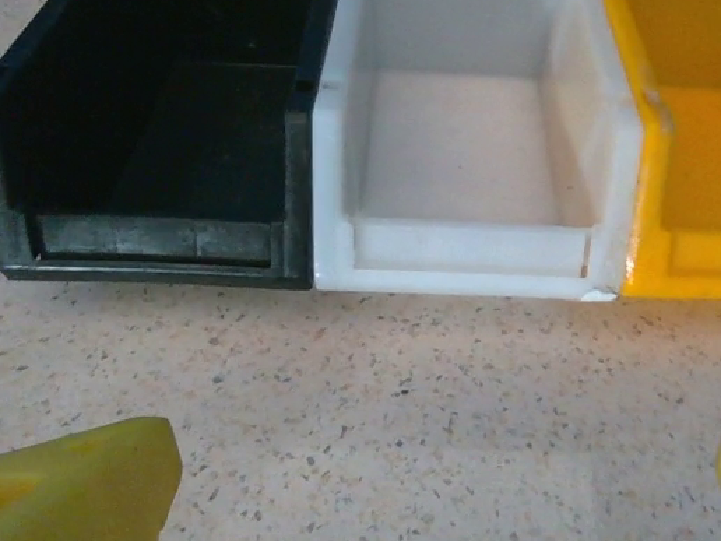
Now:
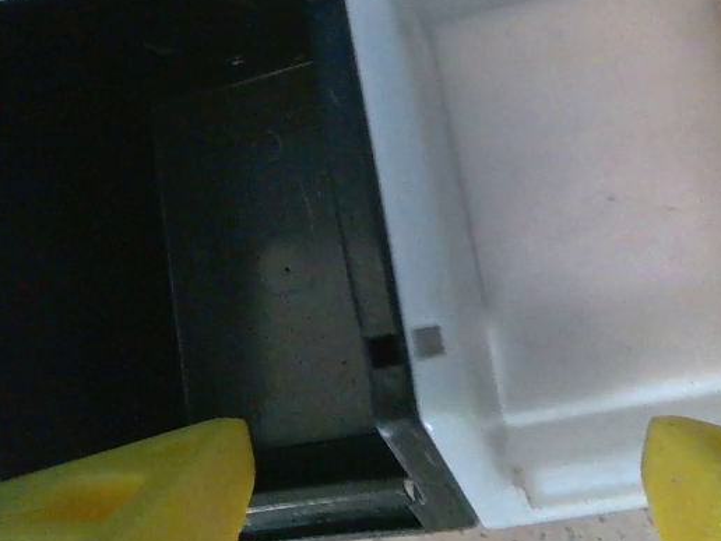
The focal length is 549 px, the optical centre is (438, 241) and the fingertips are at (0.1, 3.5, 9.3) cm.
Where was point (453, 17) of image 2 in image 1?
[392, 67]
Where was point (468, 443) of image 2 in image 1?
[333, 143]
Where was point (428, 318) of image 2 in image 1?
[336, 77]
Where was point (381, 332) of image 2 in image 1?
[306, 78]
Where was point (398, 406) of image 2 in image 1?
[303, 106]
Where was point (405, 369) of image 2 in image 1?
[313, 93]
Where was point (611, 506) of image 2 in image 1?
[418, 285]
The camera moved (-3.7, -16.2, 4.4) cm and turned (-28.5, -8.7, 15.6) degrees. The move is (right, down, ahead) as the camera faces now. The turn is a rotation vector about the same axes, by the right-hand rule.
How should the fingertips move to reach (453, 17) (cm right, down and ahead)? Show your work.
Match in image 1: (392, 67)
Lens distortion: small
With the camera's turn undone = (392, 67) rotated by (28.5, 8.7, -15.6) degrees = (368, -304)
Shift in y = -304 - 17 = -321 px
Pixels from centre = -304 - 241 = -545 px
Depth = (focal length * move down - pixels from centre * move ahead) / shift = (549 * (-16.2) - (-545) * 4.4) / (-321) = (-8893.8 - (-2398)) / (-321) = -6495.8 / (-321) = 20.2 cm
Right of the camera = (x - centre x) * depth / focal length = (453 - 438) * 20.2 / 549 = 0.6 cm
Down from the camera = (y - centre y) * depth / focal length = (17 - 241) * 20.2 / 549 = -8.2 cm
From the fingertips = (right, down, depth) - fingertips = (0.6, -8.2, 20.2) - (0.1, 3.5, 9.3) = (0.5, -11.7, 10.9) cm
If I closed now, would that point be between the fingertips? no
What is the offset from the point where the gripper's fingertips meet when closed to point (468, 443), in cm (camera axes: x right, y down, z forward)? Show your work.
Match in image 1: (333, 143)
Lens distortion: small
With the camera's turn undone = (333, 143) rotated by (28.5, 8.7, -15.6) degrees = (334, -155)
Shift in y = -155 - 443 = -598 px
Pixels from centre = -155 - 241 = -396 px
Depth = (focal length * move down - pixels from centre * move ahead) / shift = (549 * (-16.2) - (-396) * 4.4) / (-598) = (-8893.8 - (-1742.4)) / (-598) = -7151.4 / (-598) = 12.0 cm
Right of the camera = (x - centre x) * depth / focal length = (468 - 438) * 12.0 / 549 = 0.7 cm
Down from the camera = (y - centre y) * depth / focal length = (443 - 241) * 12.0 / 549 = 4.4 cm
From the fingertips = (right, down, depth) - fingertips = (0.7, 4.4, 12.0) - (0.1, 3.5, 9.3) = (0.6, 0.9, 2.7) cm
If I closed now, would that point be between the fingertips? no
